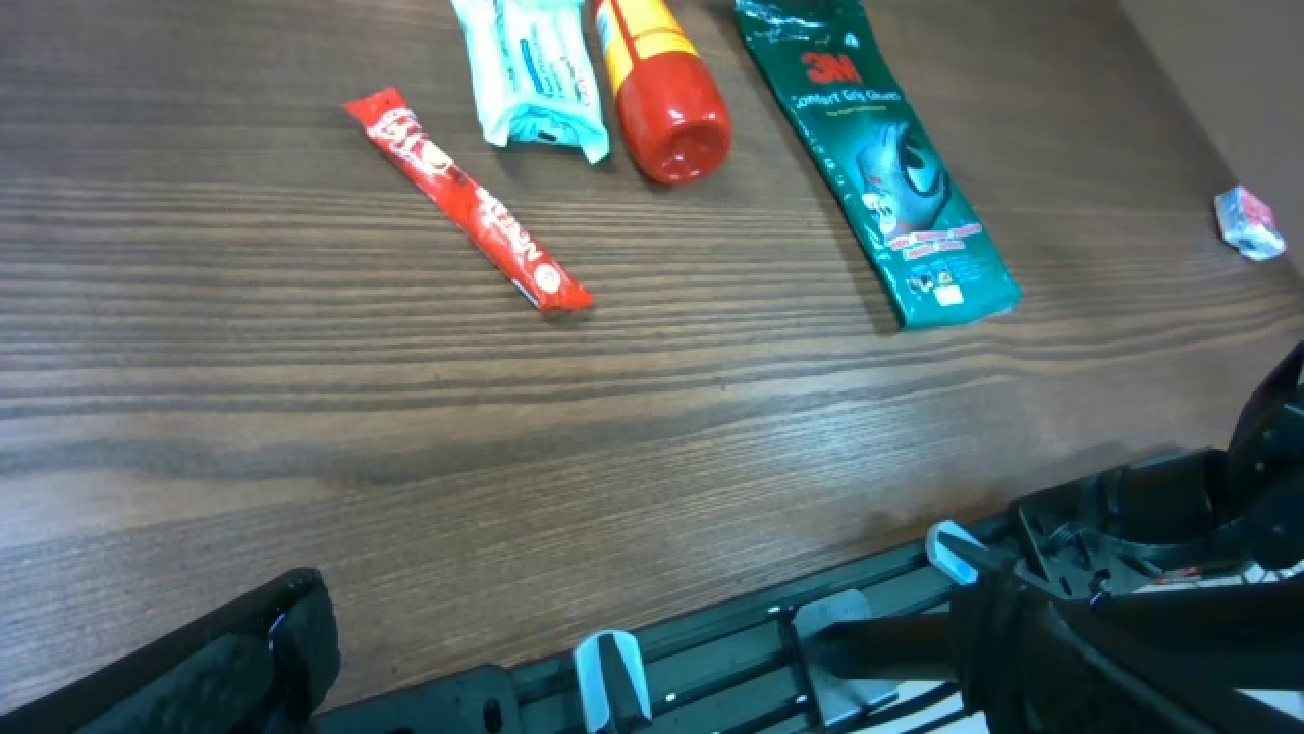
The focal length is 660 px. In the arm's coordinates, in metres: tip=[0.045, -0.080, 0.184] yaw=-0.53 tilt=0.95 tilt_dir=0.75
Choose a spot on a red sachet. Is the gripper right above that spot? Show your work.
Red sachet: pixel (477, 213)
Going straight down, the gripper lands at: (458, 648)
Offset right in the image: about -0.018 m (measured parallel to the ground, though from here the point appears right of the landing spot)
Offset up in the image: about 0.199 m
Image right, in the arm's axes = (cos(yaw), sin(yaw)) = (cos(-0.53), sin(-0.53)) = (0.863, -0.506)
Image up, in the arm's axes = (-sin(yaw), cos(yaw)) = (0.506, 0.863)
Move = offset right * image right + offset up * image up = -0.018 * (0.863, -0.506) + 0.199 * (0.506, 0.863) = (0.085, 0.181) m
Goal = tip + move = (0.045, -0.080) + (0.085, 0.181) = (0.130, 0.101) m
Length of the move = sqrt(0.085^2 + 0.181^2) = 0.200 m
Lined up (within 0.02 m)? 0.200 >= 0.02, so no
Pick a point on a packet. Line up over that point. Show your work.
Packet: pixel (532, 70)
Going straight down, the gripper lands at: (458, 648)
Offset right in the image: about -0.002 m
Offset up in the image: about 0.287 m
Image right, in the arm's axes = (cos(yaw), sin(yaw)) = (cos(-0.53), sin(-0.53)) = (0.863, -0.506)
Image up, in the arm's axes = (-sin(yaw), cos(yaw)) = (0.506, 0.863)
Move = offset right * image right + offset up * image up = -0.002 * (0.863, -0.506) + 0.287 * (0.506, 0.863) = (0.143, 0.249) m
Goal = tip + move = (0.045, -0.080) + (0.143, 0.249) = (0.188, 0.169) m
Length of the move = sqrt(0.143^2 + 0.249^2) = 0.287 m
Lined up to begin with (within 0.02 m)? 0.287 >= 0.02, so no
